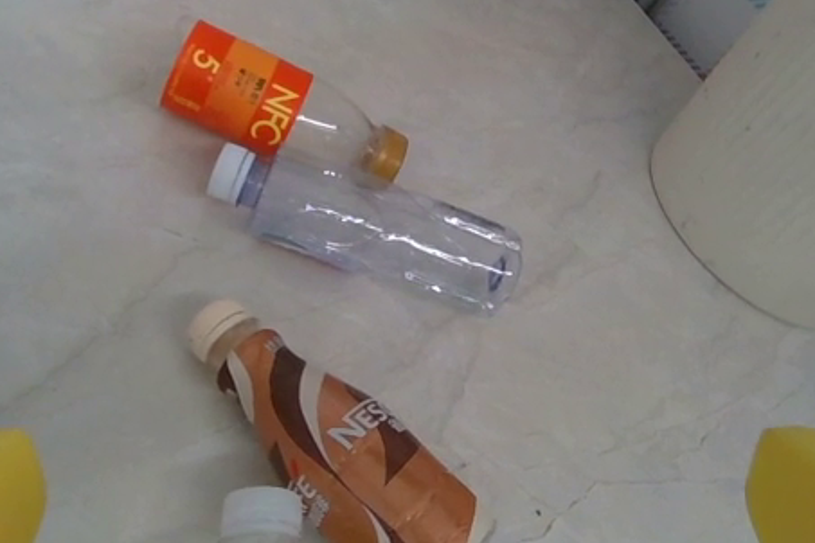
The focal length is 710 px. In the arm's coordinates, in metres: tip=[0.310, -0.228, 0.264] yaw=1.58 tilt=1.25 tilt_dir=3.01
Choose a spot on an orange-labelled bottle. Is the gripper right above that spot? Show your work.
Orange-labelled bottle: at (229, 85)
Spot straight below the gripper: below the image
Gap right in the image ≈ -0.025 m
Gap up in the image ≈ 0.290 m
Image right, in the arm's axes = (cos(yaw), sin(yaw)) = (cos(1.58), sin(1.58)) = (-0.009, 1.000)
Image up, in the arm's axes = (-sin(yaw), cos(yaw)) = (-1.000, -0.009)
Move = gap right × image right + gap up × image up = -0.025 × (-0.009, 1.000) + 0.290 × (-1.000, -0.009) = (-0.290, -0.028) m
New position = tip + move = (0.310, -0.228) + (-0.290, -0.028) = (0.020, -0.256) m
Distance to move = √((-0.290)² + (-0.028)²) = 0.291 m
Lined up (within 0.02 m)? 0.291 ≥ 0.02, so no
